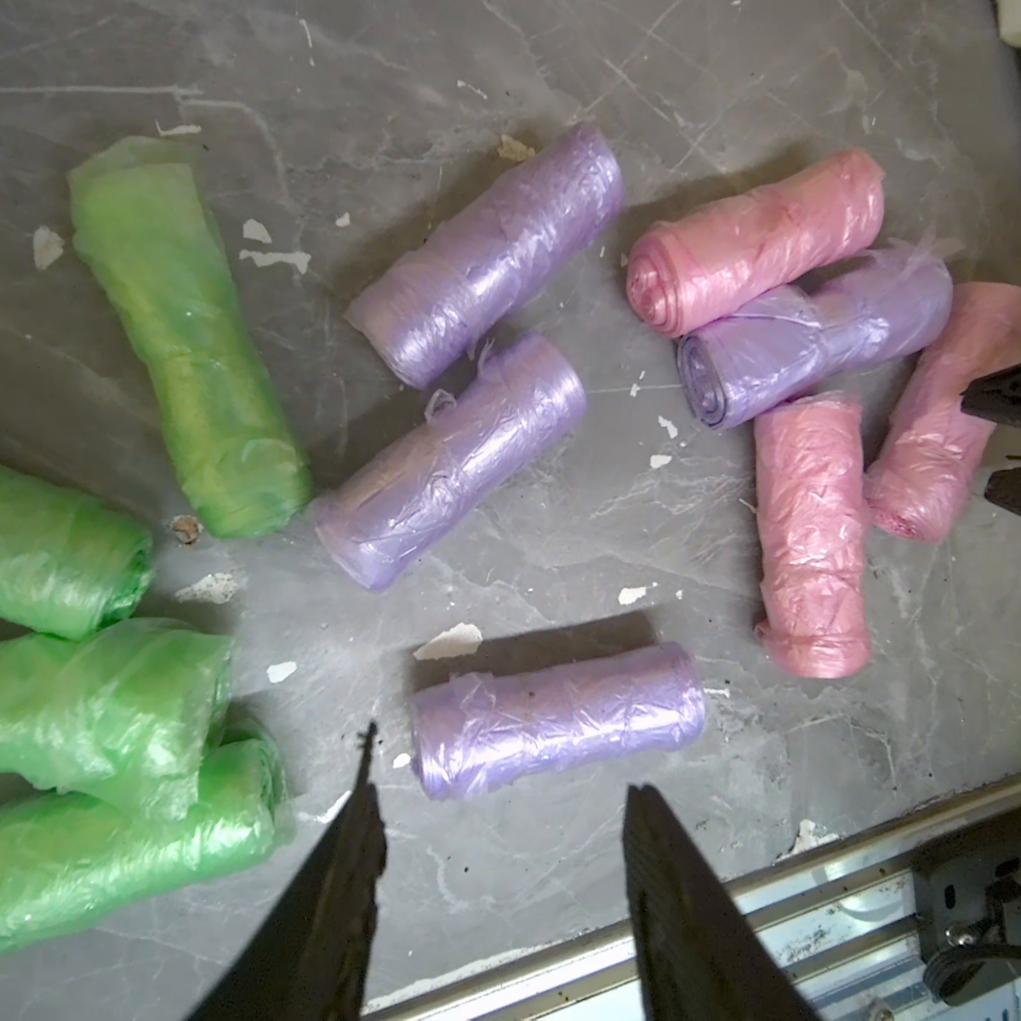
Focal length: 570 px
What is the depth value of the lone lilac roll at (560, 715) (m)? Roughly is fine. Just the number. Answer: 0.20
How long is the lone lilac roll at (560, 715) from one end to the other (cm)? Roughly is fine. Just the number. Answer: 11
